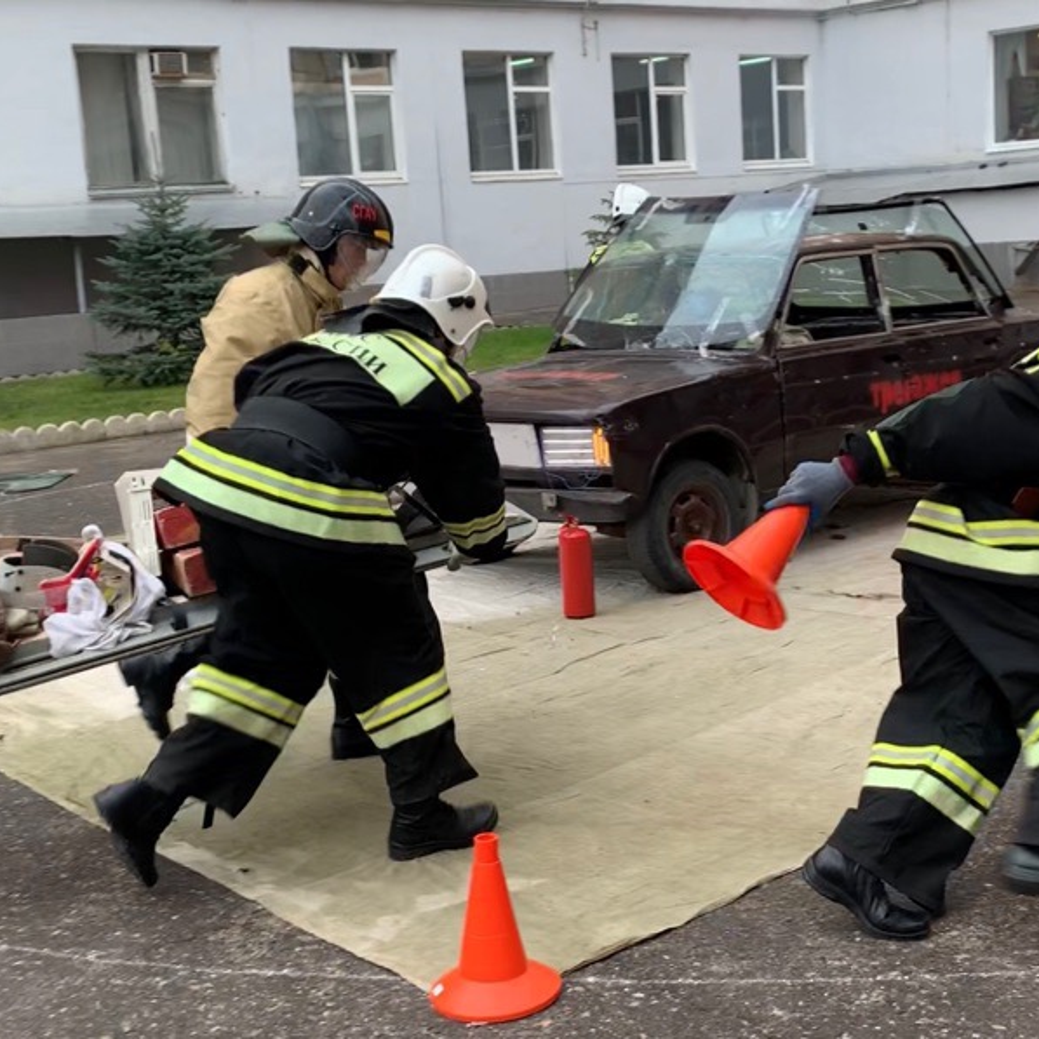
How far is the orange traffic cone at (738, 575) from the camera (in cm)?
352.7
